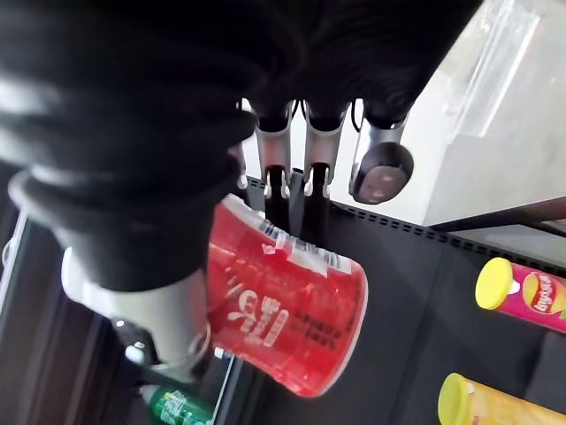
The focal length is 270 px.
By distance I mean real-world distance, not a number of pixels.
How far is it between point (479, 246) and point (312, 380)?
2.017 ft

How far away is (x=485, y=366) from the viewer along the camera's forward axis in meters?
0.526

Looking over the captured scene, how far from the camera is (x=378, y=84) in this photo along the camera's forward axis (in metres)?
0.078

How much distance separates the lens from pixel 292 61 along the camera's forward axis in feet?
0.193

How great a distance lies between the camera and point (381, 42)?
0.064m

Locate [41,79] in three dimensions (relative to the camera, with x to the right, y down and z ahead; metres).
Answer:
(-0.035, -0.021, 0.039)

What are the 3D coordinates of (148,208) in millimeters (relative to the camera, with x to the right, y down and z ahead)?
(-26, -3, 54)

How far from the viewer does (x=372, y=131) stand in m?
0.115

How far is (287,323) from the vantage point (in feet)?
0.321

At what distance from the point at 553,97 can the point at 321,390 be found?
421mm

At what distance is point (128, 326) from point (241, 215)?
0.167ft

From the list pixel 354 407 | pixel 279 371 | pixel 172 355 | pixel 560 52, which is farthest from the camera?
pixel 354 407

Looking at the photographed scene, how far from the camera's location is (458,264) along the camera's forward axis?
0.564 metres

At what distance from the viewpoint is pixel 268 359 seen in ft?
0.330

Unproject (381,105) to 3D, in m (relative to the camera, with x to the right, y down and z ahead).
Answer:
(0.039, -0.043, 0.099)

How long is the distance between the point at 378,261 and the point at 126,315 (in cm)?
58.0

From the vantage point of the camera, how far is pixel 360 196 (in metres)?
0.133

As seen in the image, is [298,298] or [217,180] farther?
[298,298]

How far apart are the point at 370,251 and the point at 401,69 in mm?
555

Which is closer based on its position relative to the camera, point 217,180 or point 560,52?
point 217,180

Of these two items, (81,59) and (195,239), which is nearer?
(81,59)

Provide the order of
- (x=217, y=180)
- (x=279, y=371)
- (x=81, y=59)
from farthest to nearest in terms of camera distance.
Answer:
(x=279, y=371) > (x=217, y=180) > (x=81, y=59)

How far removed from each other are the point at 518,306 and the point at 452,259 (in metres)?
0.245
